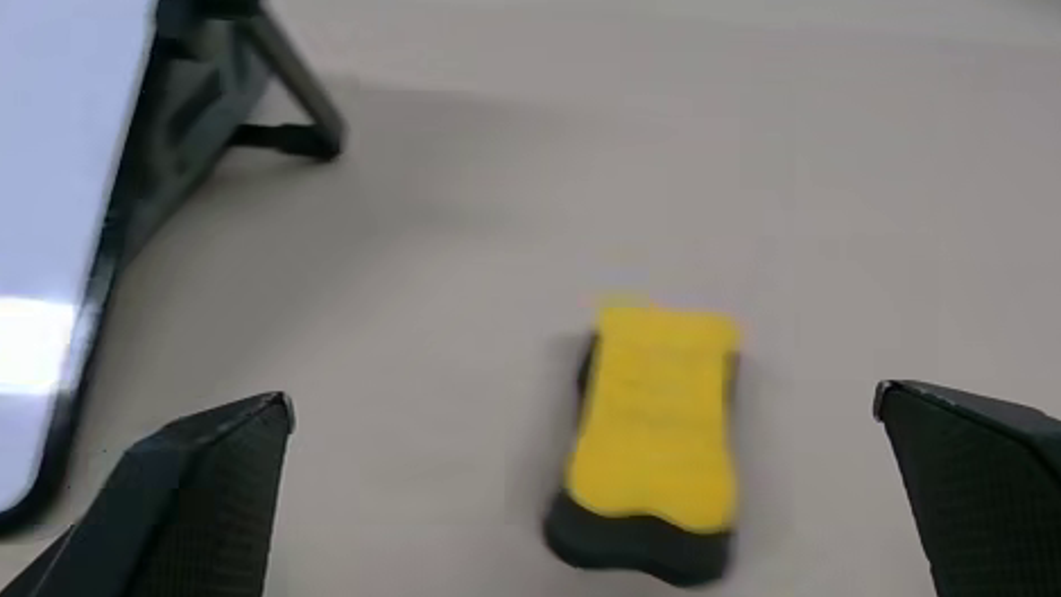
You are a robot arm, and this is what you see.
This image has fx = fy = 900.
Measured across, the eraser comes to 3 centimeters.
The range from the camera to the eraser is 19 centimeters.
